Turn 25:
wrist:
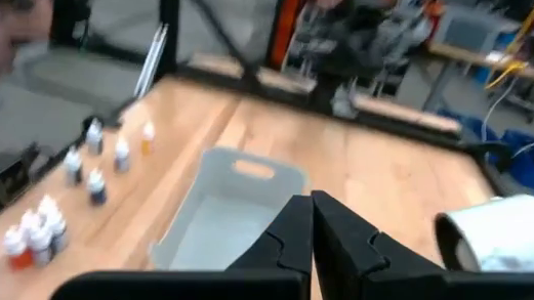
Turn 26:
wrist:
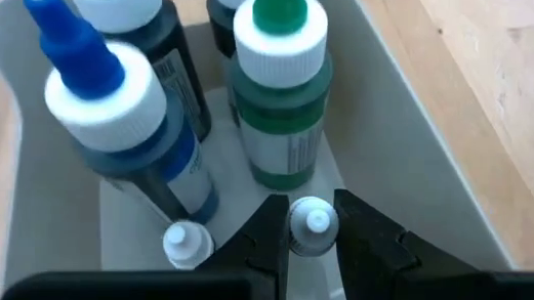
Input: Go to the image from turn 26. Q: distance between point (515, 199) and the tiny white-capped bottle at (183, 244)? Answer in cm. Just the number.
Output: 16.5
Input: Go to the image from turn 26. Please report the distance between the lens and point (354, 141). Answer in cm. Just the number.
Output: 14.5
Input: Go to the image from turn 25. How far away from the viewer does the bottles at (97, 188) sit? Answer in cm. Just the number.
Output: 41.5
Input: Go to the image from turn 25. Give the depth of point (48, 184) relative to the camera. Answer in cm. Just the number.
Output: 44.0
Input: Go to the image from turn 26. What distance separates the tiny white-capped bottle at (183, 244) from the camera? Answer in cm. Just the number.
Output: 11.7
